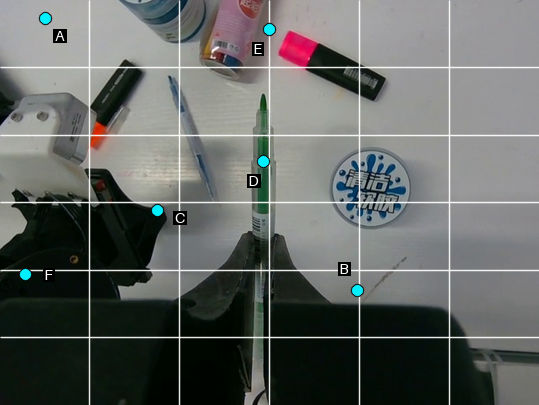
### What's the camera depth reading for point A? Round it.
Somewhere near 38 cm.

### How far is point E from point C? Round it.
Just about 22 cm.

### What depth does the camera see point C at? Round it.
I'd estimate 34 cm.

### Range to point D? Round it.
Maybe 13 cm.

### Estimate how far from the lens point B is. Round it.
The depth is 33 cm.

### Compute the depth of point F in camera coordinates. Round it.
The camera is 14 cm from point F.

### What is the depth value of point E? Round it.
Its depth is about 33 cm.

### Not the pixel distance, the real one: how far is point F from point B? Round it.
It's about 27 cm.

